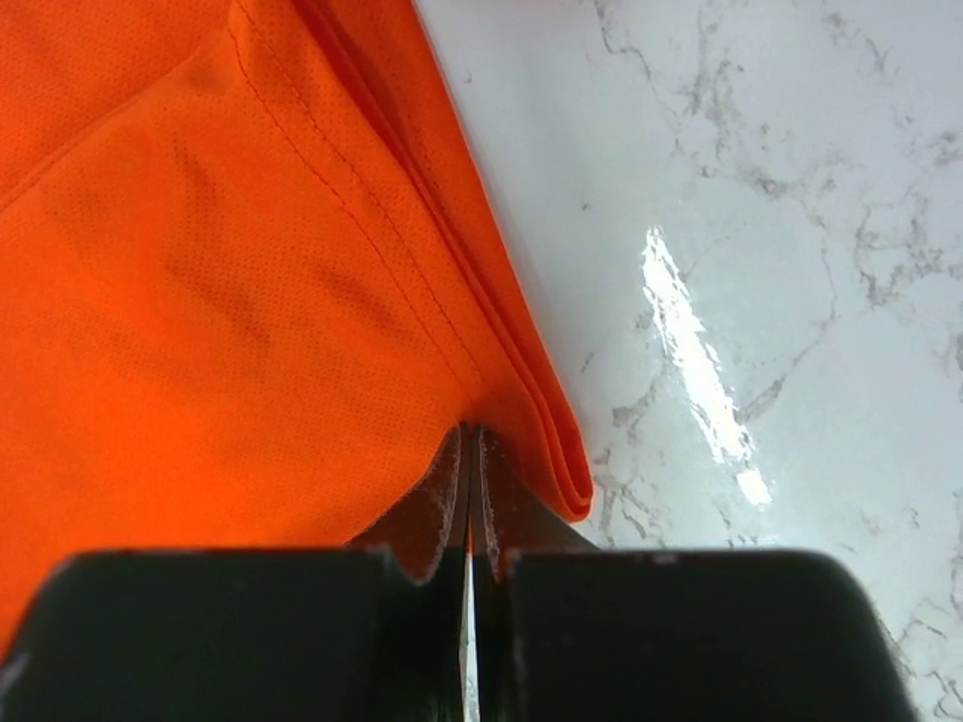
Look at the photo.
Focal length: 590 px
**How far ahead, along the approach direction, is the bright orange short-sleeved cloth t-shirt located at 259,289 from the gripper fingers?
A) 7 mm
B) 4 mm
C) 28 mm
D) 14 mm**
C)

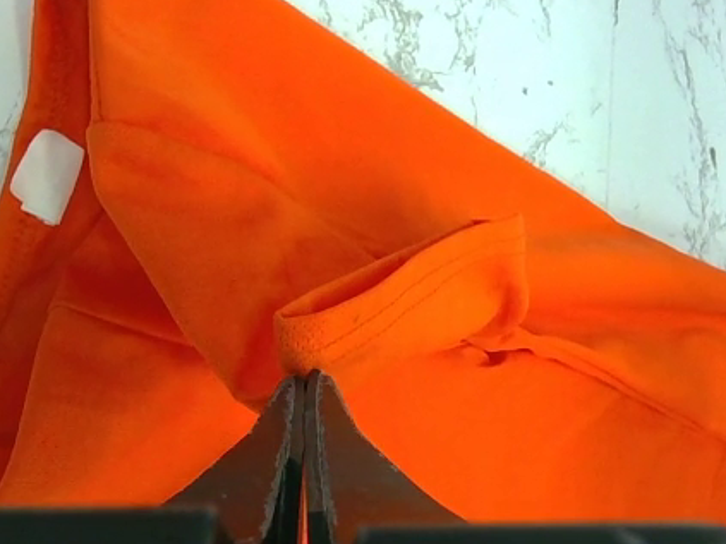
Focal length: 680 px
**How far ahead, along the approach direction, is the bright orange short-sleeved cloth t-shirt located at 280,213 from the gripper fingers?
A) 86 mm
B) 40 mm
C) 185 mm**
A)

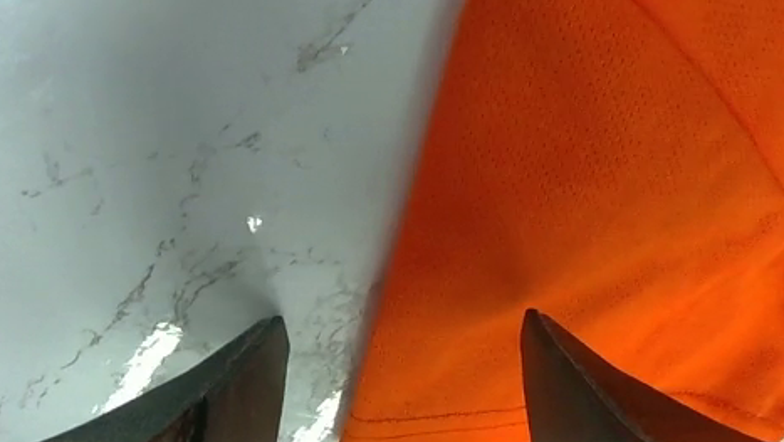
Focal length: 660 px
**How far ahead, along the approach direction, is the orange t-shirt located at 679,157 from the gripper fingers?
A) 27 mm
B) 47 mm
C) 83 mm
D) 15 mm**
A)

